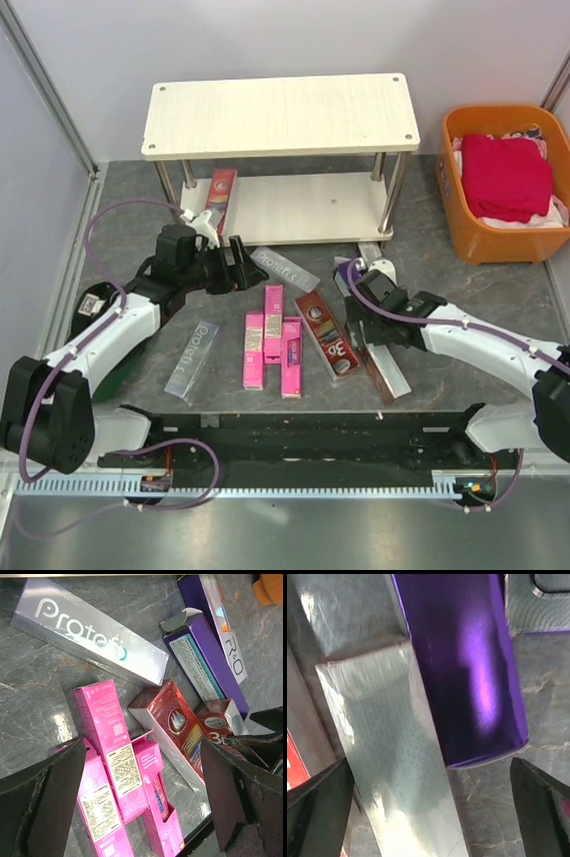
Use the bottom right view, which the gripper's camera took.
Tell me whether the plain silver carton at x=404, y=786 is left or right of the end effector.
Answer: The answer is left.
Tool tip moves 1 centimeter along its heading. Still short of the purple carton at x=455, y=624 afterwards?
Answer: yes
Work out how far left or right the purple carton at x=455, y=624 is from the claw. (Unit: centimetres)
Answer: 1.0 centimeters right or so.
